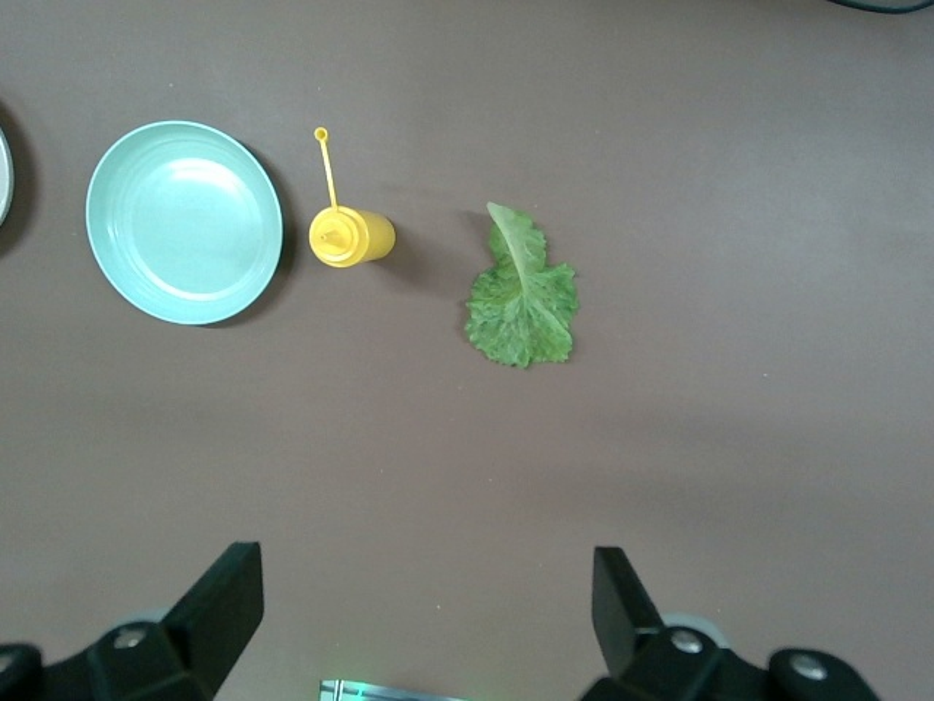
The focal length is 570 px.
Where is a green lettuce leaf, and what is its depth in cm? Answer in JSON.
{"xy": [523, 300], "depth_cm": 56.7}
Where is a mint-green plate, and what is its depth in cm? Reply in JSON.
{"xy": [183, 212], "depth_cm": 57.6}
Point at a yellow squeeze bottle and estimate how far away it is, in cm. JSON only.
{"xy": [348, 237], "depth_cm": 43.3}
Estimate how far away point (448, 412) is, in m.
0.61
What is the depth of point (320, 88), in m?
0.56
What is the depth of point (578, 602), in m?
0.65
